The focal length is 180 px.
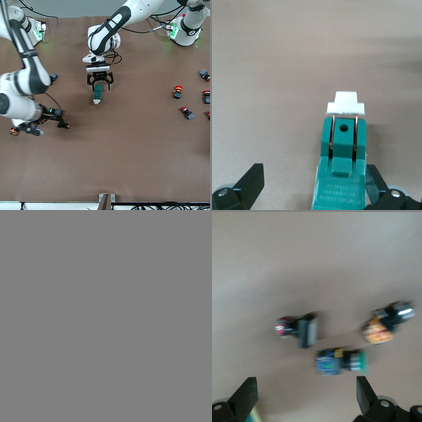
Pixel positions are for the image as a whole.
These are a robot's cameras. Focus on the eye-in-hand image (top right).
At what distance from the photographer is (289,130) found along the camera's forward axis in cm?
22.8

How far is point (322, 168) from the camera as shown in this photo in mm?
159

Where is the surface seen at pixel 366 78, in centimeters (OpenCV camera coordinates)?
(7.9, -4.3, 27.5)

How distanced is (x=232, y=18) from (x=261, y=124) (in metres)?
0.371

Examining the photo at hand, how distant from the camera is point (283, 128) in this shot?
23.2 centimetres

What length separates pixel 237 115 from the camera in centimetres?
25.5

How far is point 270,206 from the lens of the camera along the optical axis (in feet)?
0.569

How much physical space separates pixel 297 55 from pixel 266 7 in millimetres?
268

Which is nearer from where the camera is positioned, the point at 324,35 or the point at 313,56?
the point at 313,56

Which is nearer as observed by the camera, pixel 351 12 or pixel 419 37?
pixel 419 37

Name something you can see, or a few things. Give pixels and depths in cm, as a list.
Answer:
- switch [342, 178]: 15.1 cm

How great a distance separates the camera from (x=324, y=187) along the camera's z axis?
0.148 metres

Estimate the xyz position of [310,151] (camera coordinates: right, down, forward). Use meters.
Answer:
(-0.007, 0.055, 0.207)

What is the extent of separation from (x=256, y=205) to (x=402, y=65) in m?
0.285

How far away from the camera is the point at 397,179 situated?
0.574ft

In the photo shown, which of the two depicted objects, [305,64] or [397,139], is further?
[305,64]

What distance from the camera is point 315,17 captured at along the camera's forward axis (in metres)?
0.428

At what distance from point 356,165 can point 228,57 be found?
0.325 meters
